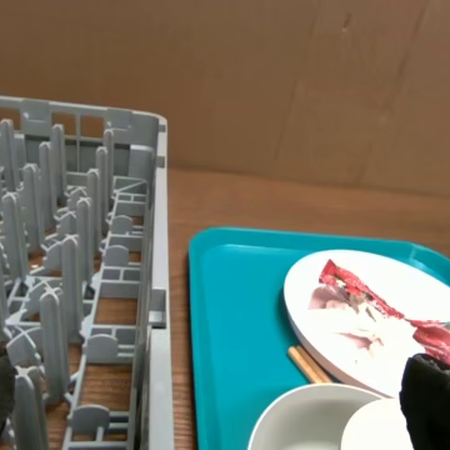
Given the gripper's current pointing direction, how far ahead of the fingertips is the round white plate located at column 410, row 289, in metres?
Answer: approximately 0.261 metres
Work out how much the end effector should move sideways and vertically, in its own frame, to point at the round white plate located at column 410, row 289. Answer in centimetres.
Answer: right 19.8 centimetres, down 15.9 centimetres
